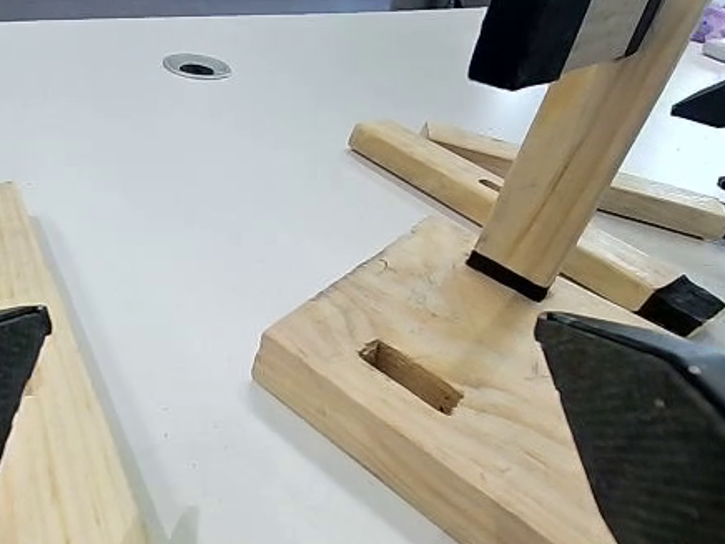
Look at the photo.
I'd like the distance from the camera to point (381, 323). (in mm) About 196 mm
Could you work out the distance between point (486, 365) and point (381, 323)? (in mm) About 41 mm
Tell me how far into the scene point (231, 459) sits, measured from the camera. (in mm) About 161 mm
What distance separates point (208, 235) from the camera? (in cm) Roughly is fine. About 26 cm
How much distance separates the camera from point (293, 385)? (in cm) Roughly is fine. About 18 cm
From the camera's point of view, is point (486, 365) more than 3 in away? Yes
